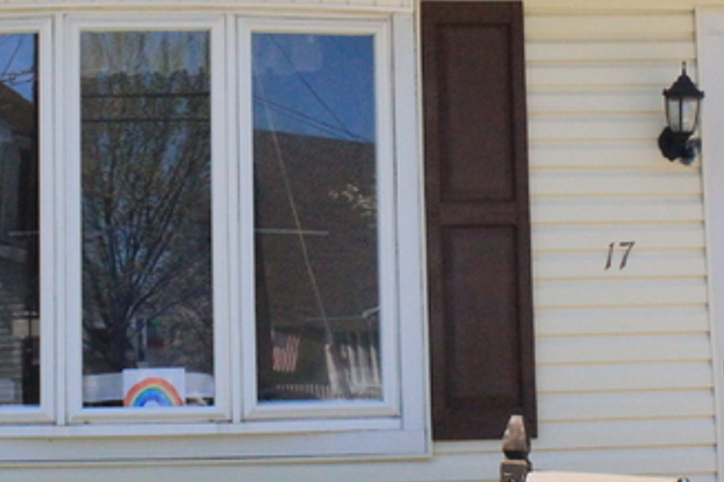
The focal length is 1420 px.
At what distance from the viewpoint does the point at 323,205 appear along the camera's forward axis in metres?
5.49

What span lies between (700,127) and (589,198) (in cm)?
53

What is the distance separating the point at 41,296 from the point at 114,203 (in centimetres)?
45

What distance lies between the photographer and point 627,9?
18.8ft

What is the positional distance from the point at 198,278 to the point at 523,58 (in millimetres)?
1552

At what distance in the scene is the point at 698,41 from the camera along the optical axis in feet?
18.8

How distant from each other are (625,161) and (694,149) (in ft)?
0.89

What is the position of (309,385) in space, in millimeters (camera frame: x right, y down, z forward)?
(-201, 553, 5446)

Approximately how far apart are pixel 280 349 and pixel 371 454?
528mm

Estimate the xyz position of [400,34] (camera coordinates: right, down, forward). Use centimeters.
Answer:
(15, -81, 554)

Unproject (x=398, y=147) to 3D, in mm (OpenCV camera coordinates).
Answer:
(142, -364, 5511)

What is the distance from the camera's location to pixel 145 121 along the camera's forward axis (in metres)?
5.40

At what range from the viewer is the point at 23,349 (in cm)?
535

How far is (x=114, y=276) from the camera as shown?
17.7ft

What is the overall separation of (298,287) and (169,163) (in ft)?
2.26

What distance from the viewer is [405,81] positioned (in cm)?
553

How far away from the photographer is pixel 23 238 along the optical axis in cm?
537

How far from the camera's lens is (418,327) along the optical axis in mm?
5482
